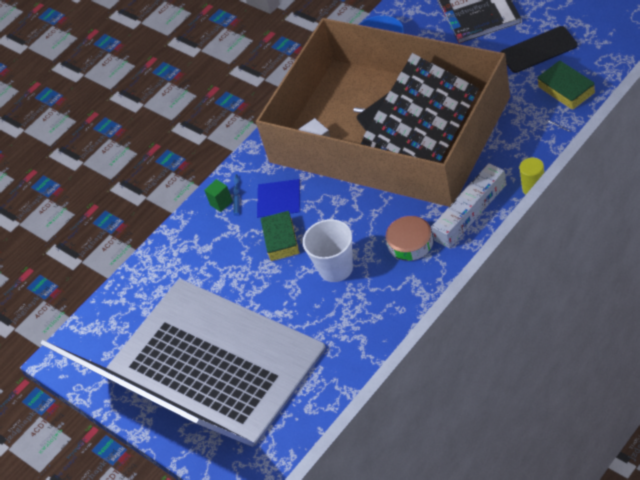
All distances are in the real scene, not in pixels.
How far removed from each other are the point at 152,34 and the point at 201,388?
2107 mm

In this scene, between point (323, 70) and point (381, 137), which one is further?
point (323, 70)

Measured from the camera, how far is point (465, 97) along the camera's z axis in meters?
2.761

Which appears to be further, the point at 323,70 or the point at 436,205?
the point at 323,70

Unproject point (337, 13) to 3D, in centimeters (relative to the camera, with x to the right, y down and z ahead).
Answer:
(5.3, -68.6, 428.9)

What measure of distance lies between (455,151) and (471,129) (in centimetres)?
7.5

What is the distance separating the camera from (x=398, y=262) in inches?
103.15

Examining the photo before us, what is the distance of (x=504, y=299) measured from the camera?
2347 mm

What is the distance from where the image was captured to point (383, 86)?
290.8cm

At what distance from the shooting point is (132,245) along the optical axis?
3.863m

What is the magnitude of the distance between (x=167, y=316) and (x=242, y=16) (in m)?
1.923

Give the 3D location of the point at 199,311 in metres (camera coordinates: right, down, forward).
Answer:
(-0.223, 0.132, 2.622)

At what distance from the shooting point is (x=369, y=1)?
4.295 m

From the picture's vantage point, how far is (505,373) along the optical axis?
248.1 cm

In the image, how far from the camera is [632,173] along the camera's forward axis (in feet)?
8.407

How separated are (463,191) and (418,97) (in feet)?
0.730
